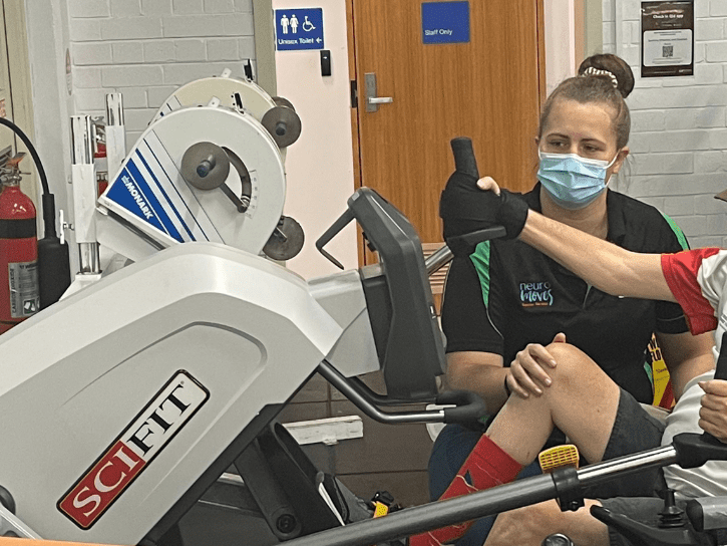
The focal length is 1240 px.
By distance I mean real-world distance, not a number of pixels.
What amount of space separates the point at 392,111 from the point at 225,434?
5.04 metres

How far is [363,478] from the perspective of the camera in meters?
4.05

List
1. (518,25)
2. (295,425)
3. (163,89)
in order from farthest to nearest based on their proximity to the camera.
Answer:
1. (518,25)
2. (163,89)
3. (295,425)

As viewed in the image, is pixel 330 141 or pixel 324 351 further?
pixel 330 141

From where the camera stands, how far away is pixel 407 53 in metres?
6.60

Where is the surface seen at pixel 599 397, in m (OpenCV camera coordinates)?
(0.45, 0.24, 2.38)

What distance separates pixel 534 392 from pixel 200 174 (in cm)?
115

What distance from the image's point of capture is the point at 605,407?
2.38 metres

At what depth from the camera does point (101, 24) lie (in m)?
5.51

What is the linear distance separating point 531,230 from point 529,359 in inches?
11.8

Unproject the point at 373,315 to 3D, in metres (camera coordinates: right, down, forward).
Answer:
(0.02, 0.07, 1.94)

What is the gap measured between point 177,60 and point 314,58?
4.22ft

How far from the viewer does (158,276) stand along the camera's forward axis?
1780 mm

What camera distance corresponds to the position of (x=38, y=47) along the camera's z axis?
5174 millimetres

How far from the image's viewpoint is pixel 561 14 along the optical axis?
6.71 metres

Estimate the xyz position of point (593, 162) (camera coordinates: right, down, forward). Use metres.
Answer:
(0.50, -0.24, 2.72)

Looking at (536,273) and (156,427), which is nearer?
(156,427)

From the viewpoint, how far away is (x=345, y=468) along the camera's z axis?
4.18 m

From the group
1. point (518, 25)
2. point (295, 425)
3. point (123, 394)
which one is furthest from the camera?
point (518, 25)

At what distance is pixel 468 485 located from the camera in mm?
2395

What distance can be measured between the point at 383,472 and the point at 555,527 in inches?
77.2

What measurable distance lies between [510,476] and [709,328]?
0.52 m

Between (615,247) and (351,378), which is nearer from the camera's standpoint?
(351,378)
